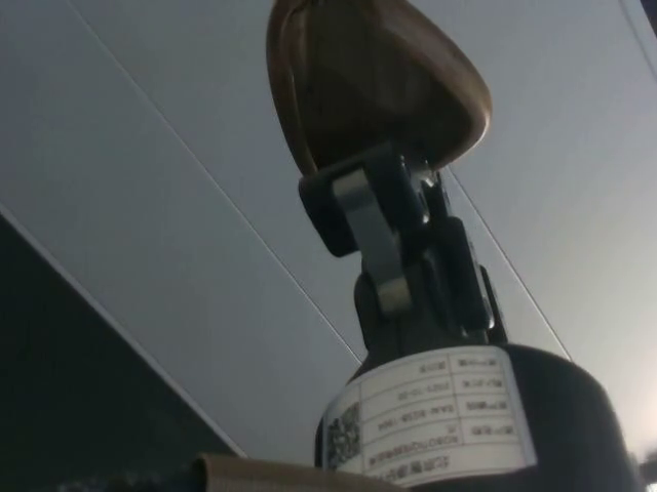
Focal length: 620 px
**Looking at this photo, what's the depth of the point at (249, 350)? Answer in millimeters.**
About 1430 millimeters from the camera.

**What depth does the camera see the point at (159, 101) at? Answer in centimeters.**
About 121.0 centimeters from the camera.

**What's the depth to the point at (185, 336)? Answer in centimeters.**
It's roughly 143.2 centimeters from the lens.

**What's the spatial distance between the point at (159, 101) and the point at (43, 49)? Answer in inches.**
Best guess: 8.9 inches.

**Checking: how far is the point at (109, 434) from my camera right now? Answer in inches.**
54.3 inches or so.

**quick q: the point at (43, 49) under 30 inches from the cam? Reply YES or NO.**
NO

